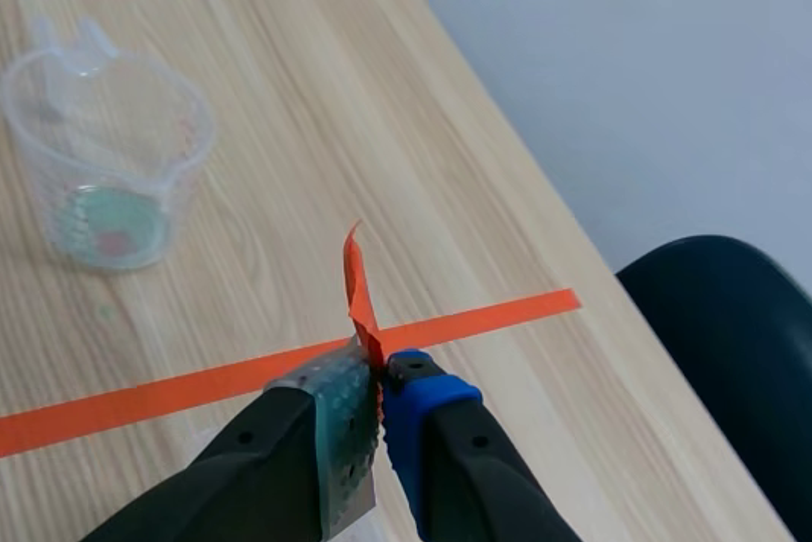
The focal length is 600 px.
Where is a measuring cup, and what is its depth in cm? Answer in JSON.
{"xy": [113, 128], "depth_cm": 38.3}
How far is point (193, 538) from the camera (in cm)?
6.8
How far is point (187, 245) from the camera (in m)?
0.366
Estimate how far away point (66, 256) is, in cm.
33.0
